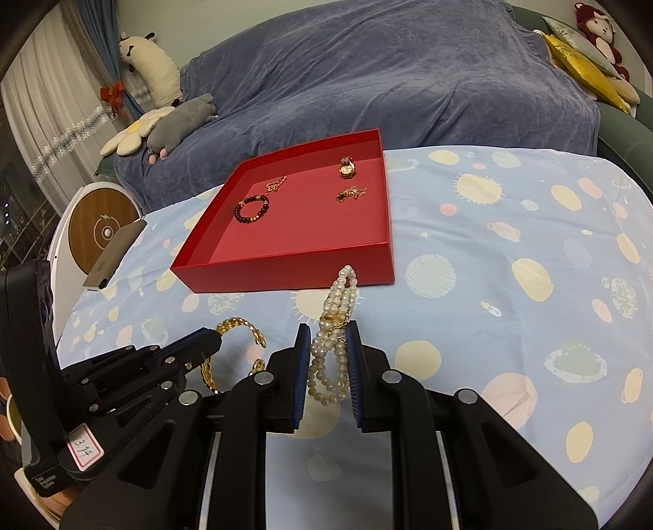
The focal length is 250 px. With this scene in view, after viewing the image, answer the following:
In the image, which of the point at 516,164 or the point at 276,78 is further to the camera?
the point at 276,78

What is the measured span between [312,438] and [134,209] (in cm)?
136.7

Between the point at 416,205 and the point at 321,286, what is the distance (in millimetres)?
145

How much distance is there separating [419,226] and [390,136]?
1.910ft

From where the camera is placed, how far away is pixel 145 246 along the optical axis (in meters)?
0.42

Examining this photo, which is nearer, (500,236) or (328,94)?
(500,236)

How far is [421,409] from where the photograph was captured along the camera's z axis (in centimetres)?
6.2

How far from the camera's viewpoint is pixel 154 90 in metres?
1.16

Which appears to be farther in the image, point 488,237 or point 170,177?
point 170,177

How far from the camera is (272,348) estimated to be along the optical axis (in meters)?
0.21

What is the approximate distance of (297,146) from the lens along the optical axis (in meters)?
0.36

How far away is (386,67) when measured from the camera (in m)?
0.80

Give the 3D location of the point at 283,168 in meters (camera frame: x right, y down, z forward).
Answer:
(-0.072, -0.163, 0.396)

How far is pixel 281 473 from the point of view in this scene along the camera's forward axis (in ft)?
0.44

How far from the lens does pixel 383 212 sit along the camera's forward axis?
27.6 cm

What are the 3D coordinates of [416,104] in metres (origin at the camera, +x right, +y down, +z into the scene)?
(0.275, -0.495, 0.622)

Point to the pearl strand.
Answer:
(332, 343)

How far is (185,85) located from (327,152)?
1.58 metres
